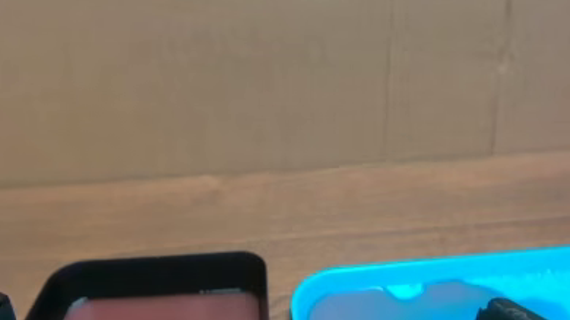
At what distance from the camera does the surface at 101,250 appear, in m? Reply in plain English.
The depth at the surface at 101,250 is 0.496 m.
camera to the cardboard wall at 215,19 distance pls
[m] Reply in plain English.
The depth of the cardboard wall at 215,19 is 0.569 m.
Figure out the depth difference between the surface at 502,155 and the closer surface at 427,196
[m] Reply in plain English.
Relative to the camera, the surface at 502,155 is deeper than the surface at 427,196 by 0.087 m.
